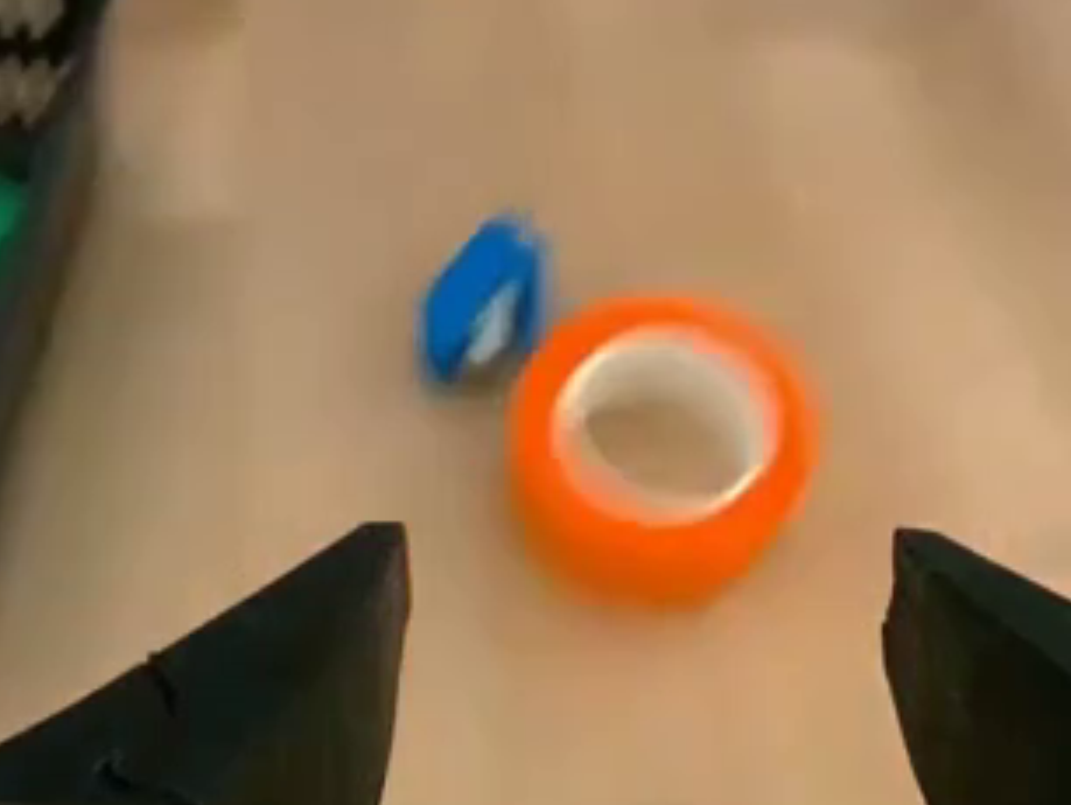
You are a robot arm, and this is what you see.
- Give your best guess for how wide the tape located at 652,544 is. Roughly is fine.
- around 62 millimetres
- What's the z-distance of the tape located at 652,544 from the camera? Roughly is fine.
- around 220 millimetres
